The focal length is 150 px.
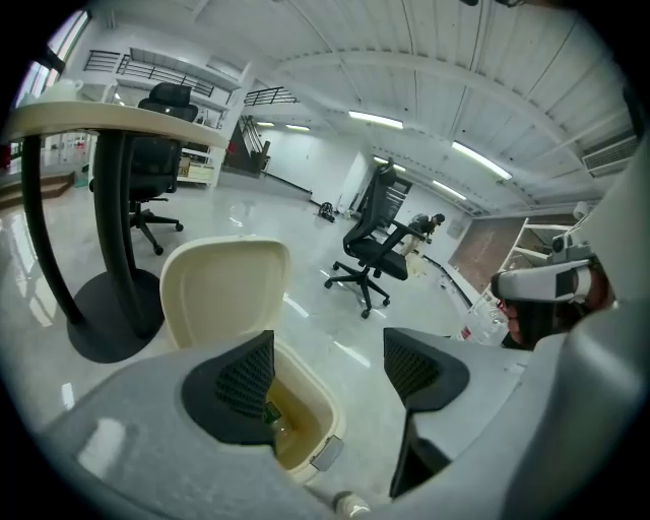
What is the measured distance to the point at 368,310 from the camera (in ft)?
3.66

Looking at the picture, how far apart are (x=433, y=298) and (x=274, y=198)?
4100 mm

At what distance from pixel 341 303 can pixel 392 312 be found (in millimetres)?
562

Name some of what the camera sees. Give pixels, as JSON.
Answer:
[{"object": "bin", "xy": [317, 406]}]

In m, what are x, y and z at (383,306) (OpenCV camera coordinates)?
(0.543, 0.482, 1.389)

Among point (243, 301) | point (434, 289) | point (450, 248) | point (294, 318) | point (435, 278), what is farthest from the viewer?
point (450, 248)

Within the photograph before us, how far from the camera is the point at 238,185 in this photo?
3.15 meters

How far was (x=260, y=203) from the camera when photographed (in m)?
2.79

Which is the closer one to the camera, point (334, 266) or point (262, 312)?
point (262, 312)

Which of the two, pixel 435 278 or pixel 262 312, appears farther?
pixel 435 278

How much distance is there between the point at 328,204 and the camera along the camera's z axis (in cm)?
397.1

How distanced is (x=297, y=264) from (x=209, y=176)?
7.607ft

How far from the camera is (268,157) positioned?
5333mm

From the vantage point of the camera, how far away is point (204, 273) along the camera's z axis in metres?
0.15

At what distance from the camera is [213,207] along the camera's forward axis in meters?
1.72

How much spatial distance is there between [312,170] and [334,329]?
222.25 inches

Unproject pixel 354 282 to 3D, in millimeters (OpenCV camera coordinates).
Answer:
(292, 278, 1567)

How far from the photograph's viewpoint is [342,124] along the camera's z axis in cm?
385.0
